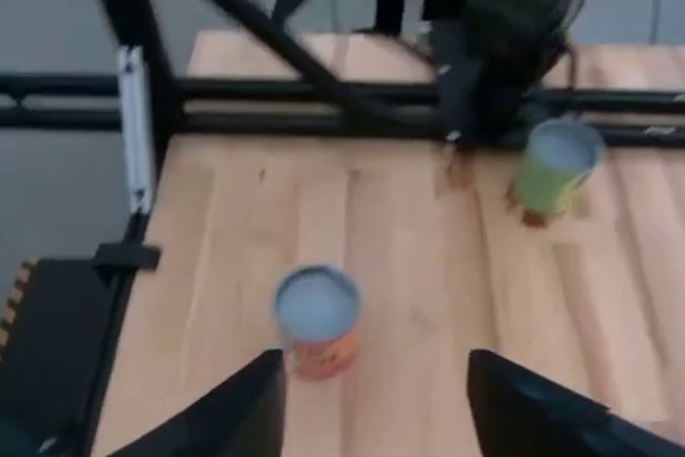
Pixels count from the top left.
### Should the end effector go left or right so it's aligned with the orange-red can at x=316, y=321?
Left for the orange-red can at x=316, y=321.

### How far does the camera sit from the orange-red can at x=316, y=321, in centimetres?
Somewhere near 36.2 centimetres.

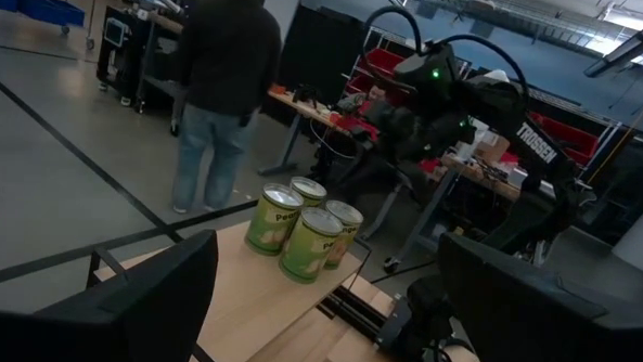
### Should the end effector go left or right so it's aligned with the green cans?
Left for the green cans.

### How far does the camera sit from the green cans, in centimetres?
Somewhere near 50.8 centimetres.

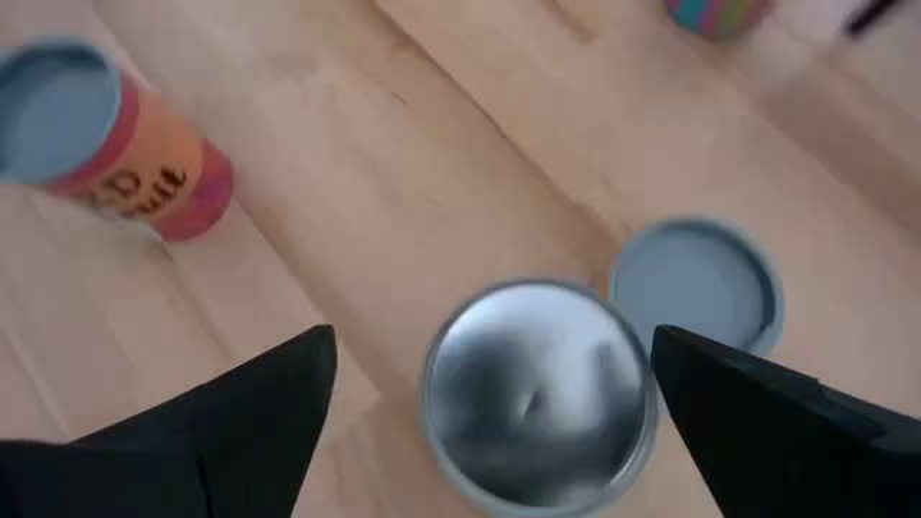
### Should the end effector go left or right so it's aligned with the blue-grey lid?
Right for the blue-grey lid.

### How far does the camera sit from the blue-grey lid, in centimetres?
Somewhere near 18.3 centimetres.

